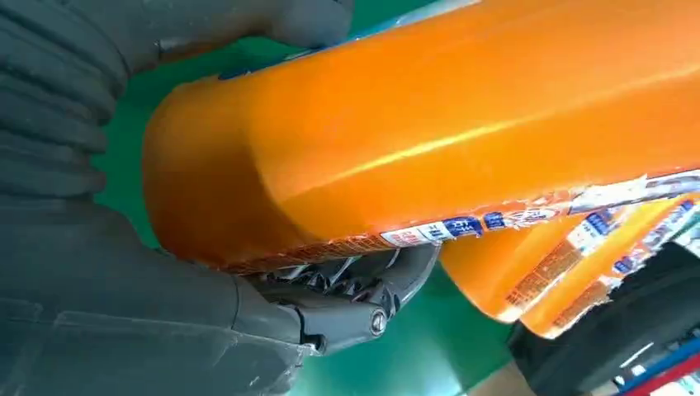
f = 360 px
Work out how far the surface at (380, 102) is from the camera's viewpoint. Answer in centimeters.
Answer:
~9.0 centimetres.
